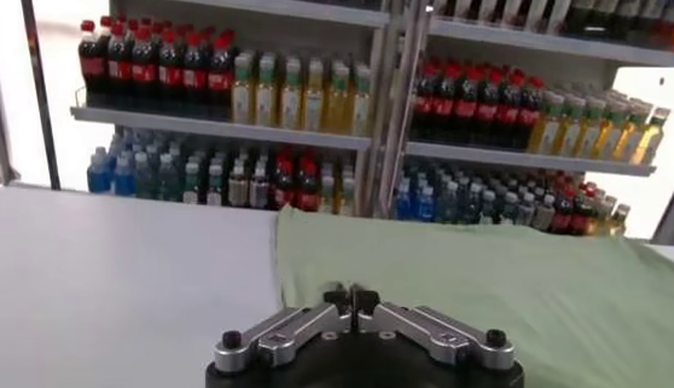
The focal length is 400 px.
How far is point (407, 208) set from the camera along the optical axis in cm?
134.1

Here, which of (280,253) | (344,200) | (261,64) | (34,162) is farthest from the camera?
(34,162)

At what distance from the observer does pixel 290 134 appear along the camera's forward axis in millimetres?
1198

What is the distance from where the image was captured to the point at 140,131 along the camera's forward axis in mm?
1411

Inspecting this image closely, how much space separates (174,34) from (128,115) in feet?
0.90

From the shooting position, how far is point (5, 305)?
1.051ft

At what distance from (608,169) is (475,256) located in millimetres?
1127

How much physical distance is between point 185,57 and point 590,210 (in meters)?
1.42

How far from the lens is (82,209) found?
0.47 metres

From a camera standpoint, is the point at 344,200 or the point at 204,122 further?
the point at 344,200

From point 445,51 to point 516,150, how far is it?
45.0cm

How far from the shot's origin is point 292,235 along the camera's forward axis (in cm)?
48.2

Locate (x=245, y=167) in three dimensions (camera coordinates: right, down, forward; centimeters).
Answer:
(-29.8, -8.6, 129.1)

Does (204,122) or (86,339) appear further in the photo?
(204,122)

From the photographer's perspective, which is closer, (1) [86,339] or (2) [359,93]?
(1) [86,339]

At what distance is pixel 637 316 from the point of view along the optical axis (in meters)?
0.43

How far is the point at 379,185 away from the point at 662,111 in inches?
38.84

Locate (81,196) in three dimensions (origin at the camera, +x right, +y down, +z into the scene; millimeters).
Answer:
(-330, 3, 501)

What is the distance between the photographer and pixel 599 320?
0.41 meters

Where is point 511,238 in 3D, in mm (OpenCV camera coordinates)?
(241, 62, 555)

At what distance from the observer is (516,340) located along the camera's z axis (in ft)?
1.20

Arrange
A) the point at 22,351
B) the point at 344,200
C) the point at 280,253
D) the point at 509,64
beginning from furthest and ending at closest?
1. the point at 509,64
2. the point at 344,200
3. the point at 280,253
4. the point at 22,351

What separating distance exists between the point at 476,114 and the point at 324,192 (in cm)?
53.9
